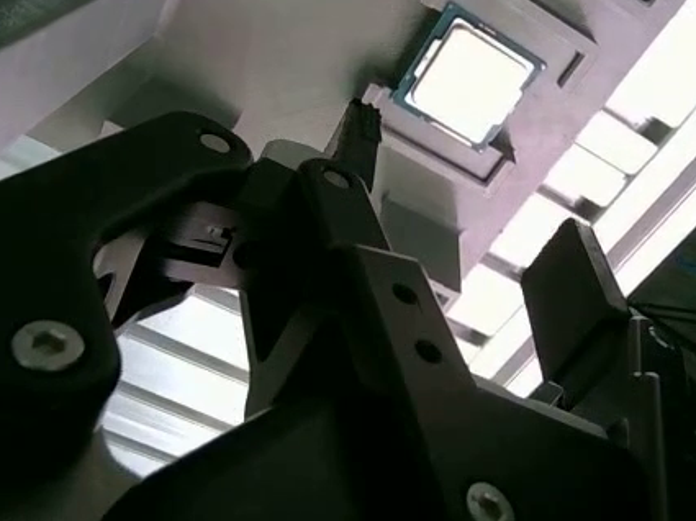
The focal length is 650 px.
Is the cpu at <469, 77> more in the foreground than the surface at <128, 262>?
no

Distance from the surface at <149, 53> to the cpu at <469, 77>, in inches?
4.3 inches

Depth ordering question: the surface at <672, 20> in front of the surface at <30, 159> relative to the camera?
yes

What's the range from the camera to the surface at <128, 122>, in inches?
8.2 inches

What's the z-distance of the surface at <577, 84> from the camera, in inches?
8.4 inches

